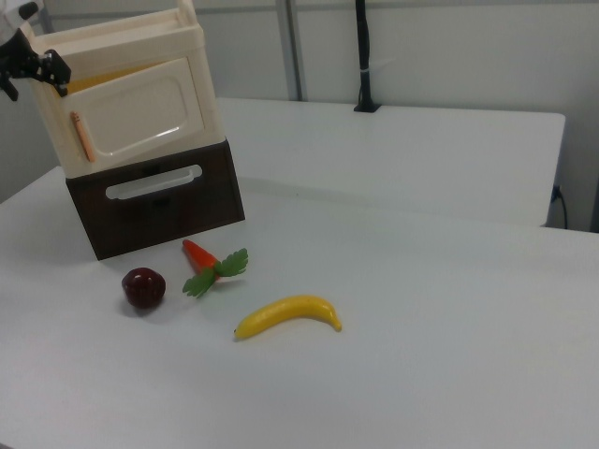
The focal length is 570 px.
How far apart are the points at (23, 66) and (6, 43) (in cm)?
6.8
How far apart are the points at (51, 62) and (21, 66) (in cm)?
5.6
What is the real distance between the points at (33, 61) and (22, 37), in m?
0.042
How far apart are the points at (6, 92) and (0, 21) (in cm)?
19.8
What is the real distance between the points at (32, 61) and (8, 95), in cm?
12.1
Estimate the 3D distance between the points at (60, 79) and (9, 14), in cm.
14.9
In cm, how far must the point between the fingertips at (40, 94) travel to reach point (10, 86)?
5.1
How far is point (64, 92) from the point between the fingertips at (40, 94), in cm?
5.3
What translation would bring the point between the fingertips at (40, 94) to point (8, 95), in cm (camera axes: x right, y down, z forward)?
-5.0, 0.6, -1.7
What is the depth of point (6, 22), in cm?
86.2
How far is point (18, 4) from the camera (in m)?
0.867
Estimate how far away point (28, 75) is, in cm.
97.0
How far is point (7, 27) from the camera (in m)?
0.867
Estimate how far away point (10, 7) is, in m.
0.860
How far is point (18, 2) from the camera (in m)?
0.869
